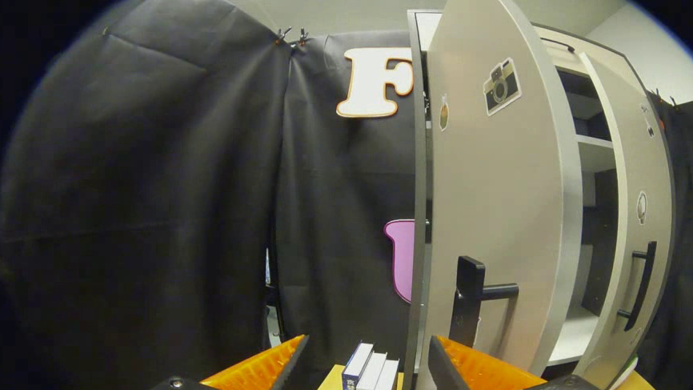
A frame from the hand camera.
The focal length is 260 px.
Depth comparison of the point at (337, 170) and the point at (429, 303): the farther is the point at (337, 170).
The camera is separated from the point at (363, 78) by 71 cm.
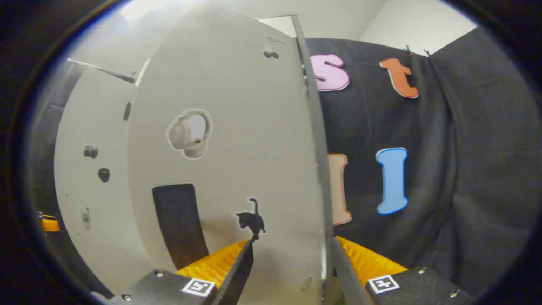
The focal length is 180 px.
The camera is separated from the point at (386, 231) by 58 cm.
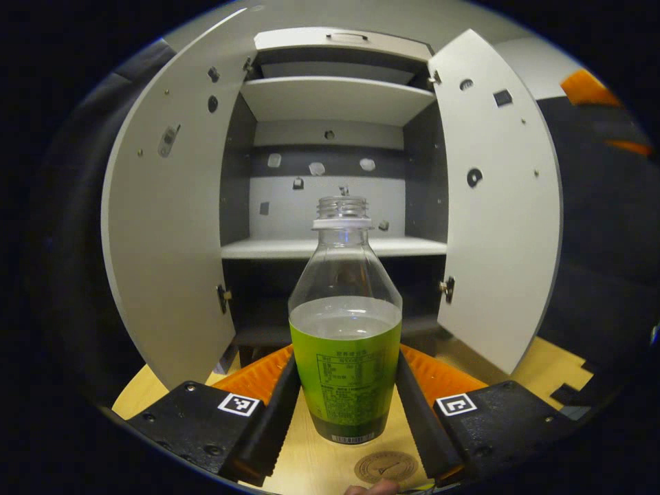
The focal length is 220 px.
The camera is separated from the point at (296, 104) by 49 cm.
